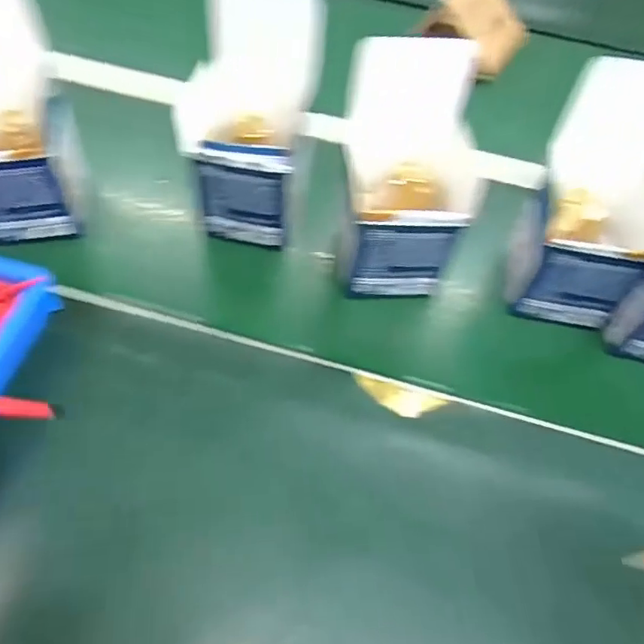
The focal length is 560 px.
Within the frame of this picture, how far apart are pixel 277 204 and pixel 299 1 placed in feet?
0.485

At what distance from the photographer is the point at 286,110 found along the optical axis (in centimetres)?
45.0

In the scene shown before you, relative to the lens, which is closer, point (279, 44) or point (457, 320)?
point (279, 44)

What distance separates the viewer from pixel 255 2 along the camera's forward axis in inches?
16.25

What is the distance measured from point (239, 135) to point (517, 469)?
1.095ft

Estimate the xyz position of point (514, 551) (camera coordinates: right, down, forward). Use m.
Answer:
(0.131, 0.156, 0.389)

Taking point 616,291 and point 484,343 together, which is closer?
point 616,291

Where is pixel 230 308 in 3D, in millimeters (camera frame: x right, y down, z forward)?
(-92, -13, 565)

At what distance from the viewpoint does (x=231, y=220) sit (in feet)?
1.619

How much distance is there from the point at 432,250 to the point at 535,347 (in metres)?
0.152

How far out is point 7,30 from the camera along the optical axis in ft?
1.373

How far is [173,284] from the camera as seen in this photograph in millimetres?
556

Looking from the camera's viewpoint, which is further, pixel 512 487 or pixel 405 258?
pixel 405 258

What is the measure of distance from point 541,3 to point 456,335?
77.9 centimetres

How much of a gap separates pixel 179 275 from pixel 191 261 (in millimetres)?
19

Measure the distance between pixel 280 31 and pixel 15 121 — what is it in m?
0.226

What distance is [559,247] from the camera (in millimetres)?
420

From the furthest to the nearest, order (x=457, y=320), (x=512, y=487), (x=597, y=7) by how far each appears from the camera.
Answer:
(x=597, y=7), (x=457, y=320), (x=512, y=487)

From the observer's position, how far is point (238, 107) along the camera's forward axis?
0.450 metres

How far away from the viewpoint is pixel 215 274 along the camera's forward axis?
55.5 cm

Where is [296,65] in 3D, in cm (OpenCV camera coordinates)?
(-2.0, -19.8, 43.3)

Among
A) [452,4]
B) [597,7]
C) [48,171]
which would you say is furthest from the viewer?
[597,7]

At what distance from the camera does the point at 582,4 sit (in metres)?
0.999
